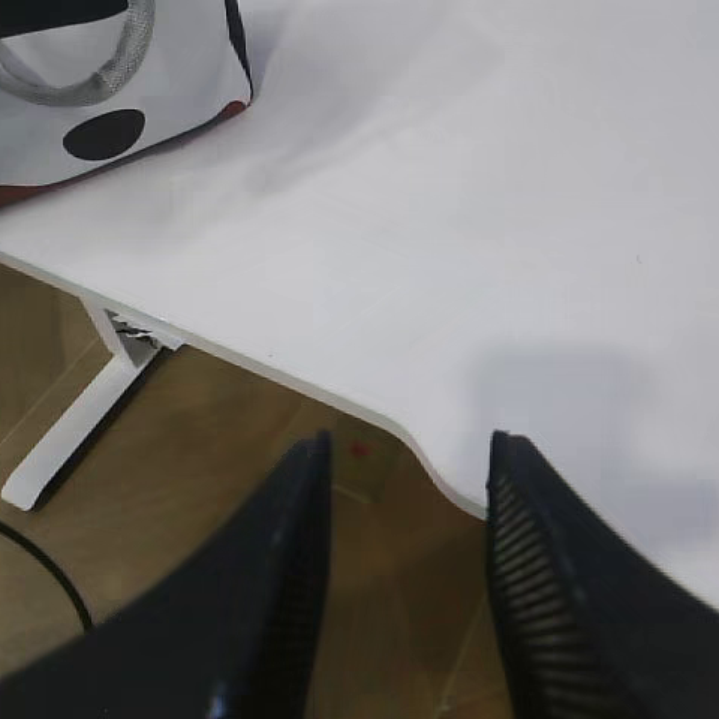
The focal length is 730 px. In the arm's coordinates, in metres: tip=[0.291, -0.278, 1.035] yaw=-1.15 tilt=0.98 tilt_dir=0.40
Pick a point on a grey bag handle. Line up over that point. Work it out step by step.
Grey bag handle: pixel (125, 63)
Where the gripper would land: (377, 681)
Offset right in the picture ≈ -0.150 m
Offset up in the picture ≈ 0.318 m
Picture right, in the arm's axes = (cos(yaw), sin(yaw)) = (cos(-1.15), sin(-1.15)) = (0.408, -0.913)
Picture up, in the arm's axes = (-sin(yaw), cos(yaw)) = (0.913, 0.408)
Move = offset right × picture right + offset up × picture up = -0.150 × (0.408, -0.913) + 0.318 × (0.913, 0.408) = (0.229, 0.267) m
Target = tip + move = (0.291, -0.278) + (0.229, 0.267) = (0.520, -0.011) m
Distance to move = √(0.229² + 0.267²) = 0.352 m
Lined up before the move (within 0.02 m)? 0.352 ≥ 0.02, so no
